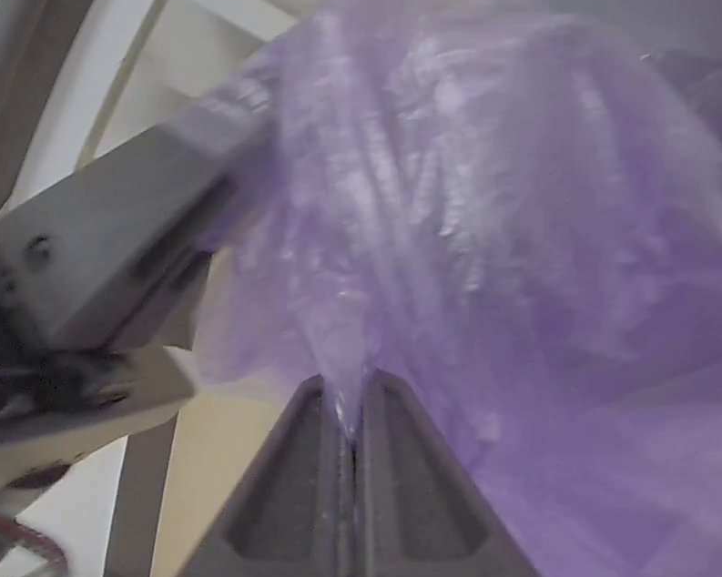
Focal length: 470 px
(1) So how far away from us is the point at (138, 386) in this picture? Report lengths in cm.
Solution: It's roughly 10.9 centimeters from the lens.
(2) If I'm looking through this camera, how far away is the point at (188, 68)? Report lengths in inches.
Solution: I'd estimate 31.7 inches.
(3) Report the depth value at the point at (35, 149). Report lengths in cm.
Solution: The point at (35, 149) sits about 29.2 centimeters away.
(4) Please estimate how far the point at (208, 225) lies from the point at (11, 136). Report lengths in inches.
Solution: My estimate is 11.9 inches.
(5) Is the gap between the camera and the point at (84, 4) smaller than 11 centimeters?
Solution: no
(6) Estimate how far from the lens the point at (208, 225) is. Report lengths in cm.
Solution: Close to 9.1 centimeters.
